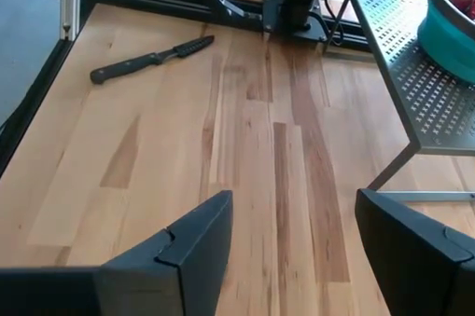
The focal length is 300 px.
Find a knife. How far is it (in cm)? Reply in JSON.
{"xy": [122, 68], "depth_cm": 44.9}
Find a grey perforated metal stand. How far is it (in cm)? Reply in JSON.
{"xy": [465, 119], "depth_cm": 36.0}
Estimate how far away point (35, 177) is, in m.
0.342
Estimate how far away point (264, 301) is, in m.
0.325
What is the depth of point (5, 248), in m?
0.298
